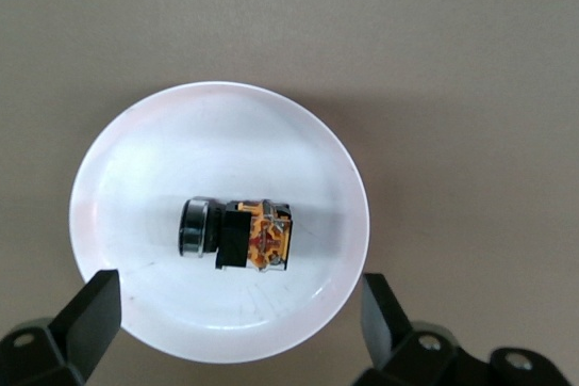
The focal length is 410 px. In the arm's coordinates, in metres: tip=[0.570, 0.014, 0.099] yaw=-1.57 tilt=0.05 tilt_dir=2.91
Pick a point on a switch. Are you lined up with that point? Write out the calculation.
Switch: at (237, 236)
Spot straight below the gripper: (254, 210)
Gap right in the image ~ -0.009 m
Gap up in the image ~ -0.013 m
Image right, in the arm's axes = (cos(yaw), sin(yaw)) = (cos(-1.57), sin(-1.57)) = (0.001, -1.000)
Image up, in the arm's axes = (-sin(yaw), cos(yaw)) = (1.000, 0.001)
Move = gap right * image right + gap up * image up = -0.009 * (0.001, -1.000) + (-0.013) * (1.000, 0.001) = (-0.013, 0.009) m
Goal = tip + move = (0.570, 0.014) + (-0.013, 0.009) = (0.557, 0.023) m
Distance to move = sqrt((-0.013)**2 + 0.009**2) = 0.016 m
Lined up (within 0.02 m)? 0.016 < 0.02, so yes
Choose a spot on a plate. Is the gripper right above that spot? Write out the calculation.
Plate: at (143, 143)
Spot straight below the gripper: (254, 210)
Gap right in the image ~ -0.070 m
Gap up in the image ~ 0.038 m
Image right, in the arm's axes = (cos(yaw), sin(yaw)) = (cos(-1.57), sin(-1.57)) = (0.001, -1.000)
Image up, in the arm's axes = (-sin(yaw), cos(yaw)) = (1.000, 0.001)
Move = gap right * image right + gap up * image up = -0.070 * (0.001, -1.000) + 0.038 * (1.000, 0.001) = (0.038, 0.070) m
Goal = tip + move = (0.570, 0.014) + (0.038, 0.070) = (0.608, 0.084) m
Distance to move = sqrt(0.038**2 + 0.070**2) = 0.080 m
Lined up (within 0.02 m)? 0.080 >= 0.02, so no
